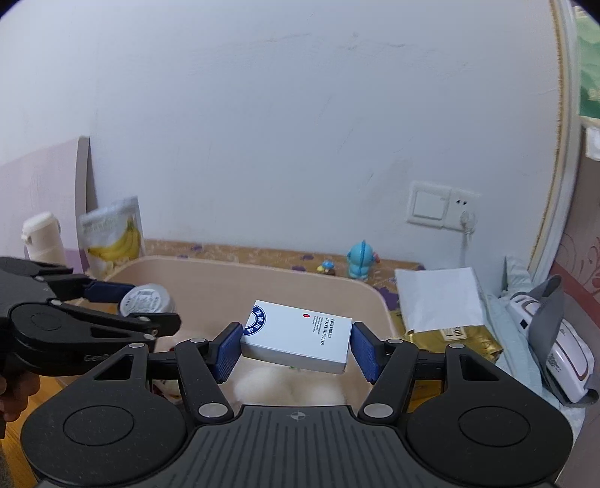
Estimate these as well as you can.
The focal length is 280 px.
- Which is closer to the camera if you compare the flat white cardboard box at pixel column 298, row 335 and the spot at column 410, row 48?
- The flat white cardboard box at pixel column 298, row 335
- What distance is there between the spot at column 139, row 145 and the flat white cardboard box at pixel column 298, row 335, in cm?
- 62.4 centimetres
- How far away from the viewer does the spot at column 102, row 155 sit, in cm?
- 54.5 centimetres
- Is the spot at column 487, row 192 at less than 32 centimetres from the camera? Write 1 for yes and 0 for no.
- 0
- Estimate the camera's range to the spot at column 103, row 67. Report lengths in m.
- 0.431 metres
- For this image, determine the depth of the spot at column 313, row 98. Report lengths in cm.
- 46.4 centimetres
